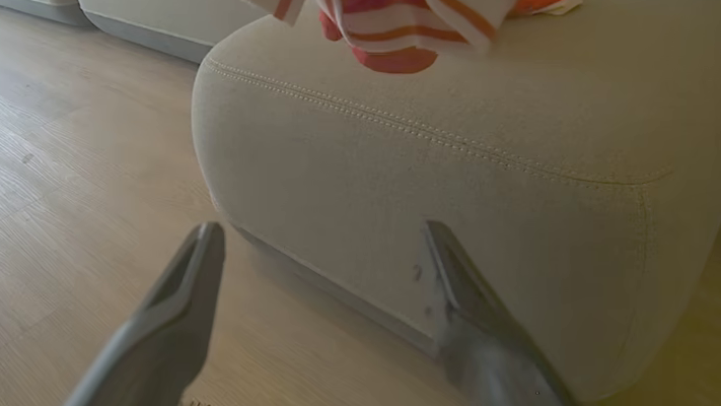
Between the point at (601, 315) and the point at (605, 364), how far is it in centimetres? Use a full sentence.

Measured point to point, the point at (605, 364) and the point at (601, 315) are 6.4 cm apart.

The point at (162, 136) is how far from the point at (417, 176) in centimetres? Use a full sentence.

Between the point at (417, 176) and the point at (162, 136), the distance is 81.5 cm.

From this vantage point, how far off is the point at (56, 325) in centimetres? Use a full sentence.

The point at (56, 325) has a depth from the camera of 68.3 cm.

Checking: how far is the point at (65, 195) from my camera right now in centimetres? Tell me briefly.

The point at (65, 195) sits 91.8 cm from the camera.

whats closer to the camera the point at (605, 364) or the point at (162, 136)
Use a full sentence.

Of the point at (605, 364) and the point at (162, 136), the shallower in depth is the point at (605, 364).

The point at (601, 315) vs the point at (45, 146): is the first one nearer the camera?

Yes.

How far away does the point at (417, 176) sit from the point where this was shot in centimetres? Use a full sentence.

Along the camera's viewing axis, the point at (417, 176) is 43.4 cm out.

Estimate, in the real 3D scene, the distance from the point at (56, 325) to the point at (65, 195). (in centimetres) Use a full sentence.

The distance from the point at (56, 325) to the point at (65, 195) is 32.9 cm.

